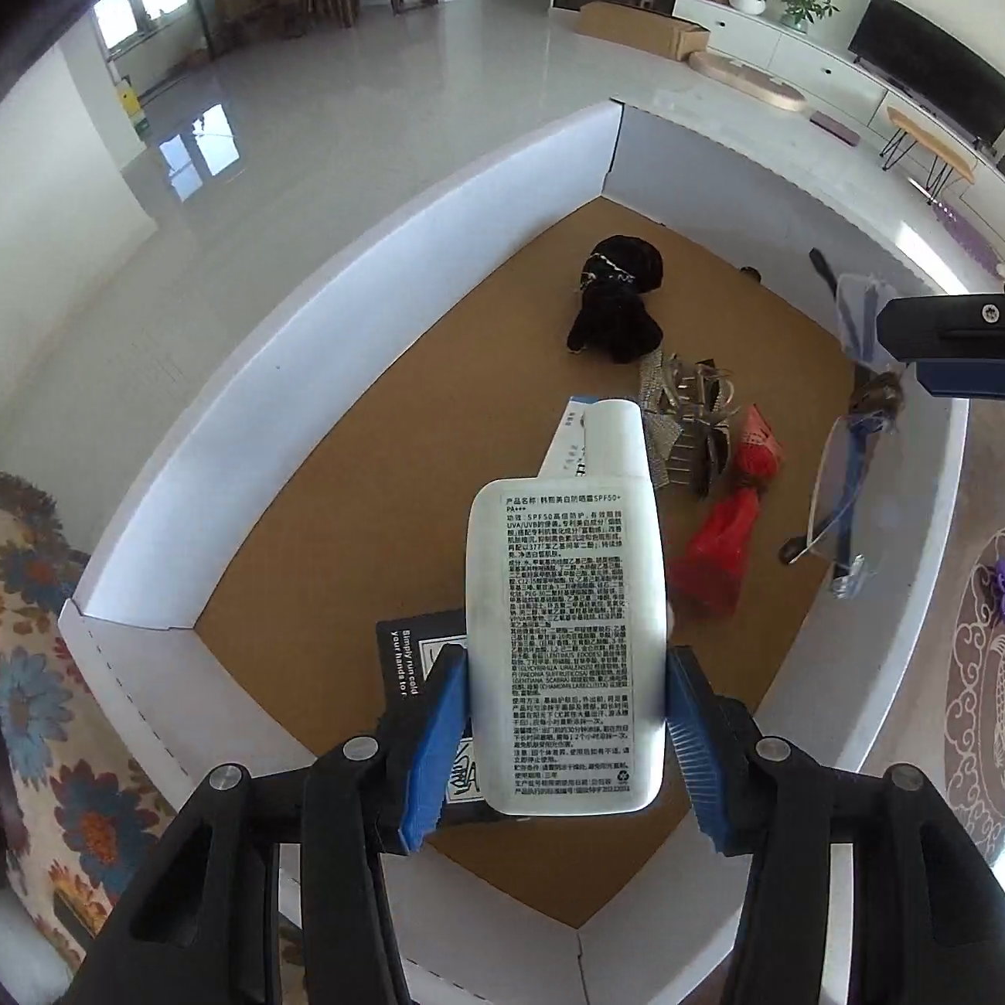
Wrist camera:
1. Before I pick it up, is the white sunscreen bottle wider than 2 cm?
yep
2. Looking at this photo, what's the depth of the white sunscreen bottle in centimeters? Leave out the unit.
11.4
